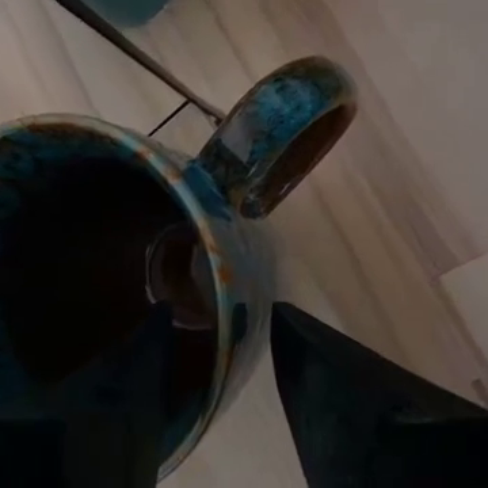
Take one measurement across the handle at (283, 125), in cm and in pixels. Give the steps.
Real size ≈ 4.0 cm
Edges: (221, 191), (339, 68)
Size in the image = √((339 − 221)² + (191 − 68)²) = 170 px
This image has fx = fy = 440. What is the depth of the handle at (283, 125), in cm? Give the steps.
Depth = focal length × real size / size in the image = 440 × 4.0 / 170 = 10.4 cm
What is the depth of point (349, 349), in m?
0.079
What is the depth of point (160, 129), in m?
0.265
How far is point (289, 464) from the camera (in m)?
0.198
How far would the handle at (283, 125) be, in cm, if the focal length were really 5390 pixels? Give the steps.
Depth = focal length × real size / size in the image = 5390 × 4.0 / 170 = 126.8 cm
